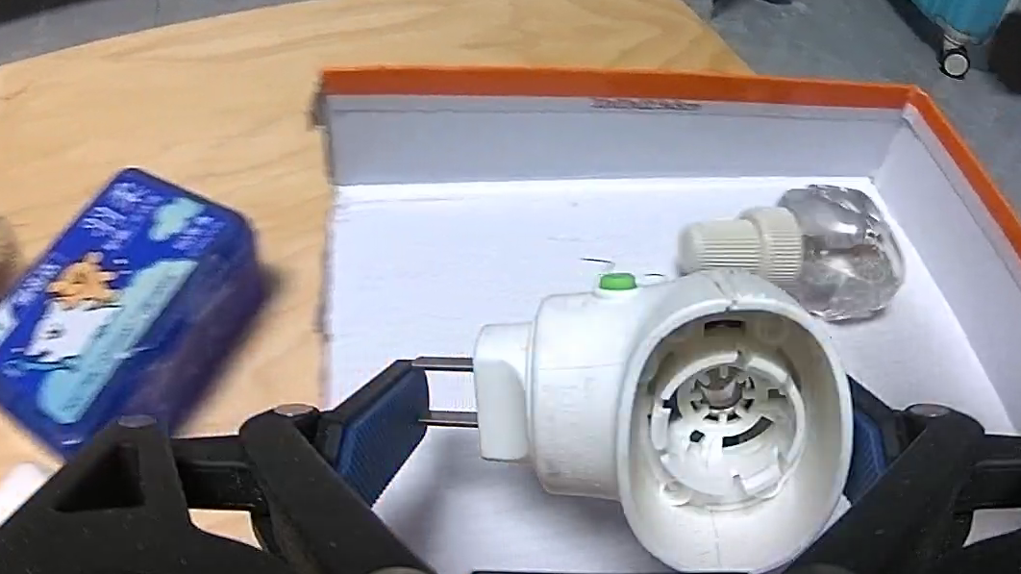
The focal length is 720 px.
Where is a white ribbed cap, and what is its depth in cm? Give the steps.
Position in the image: (762, 243)
Edge pixels: (680, 244), (802, 244)
Apparent span = 802 - 680 = 122 px
Physical span ≈ 3.8 cm
Depth = focal length × physical span / apparent span = 720 × 3.8 / 122 = 22.4 cm
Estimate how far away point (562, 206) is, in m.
0.249
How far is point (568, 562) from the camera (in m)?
0.164
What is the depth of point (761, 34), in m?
1.163
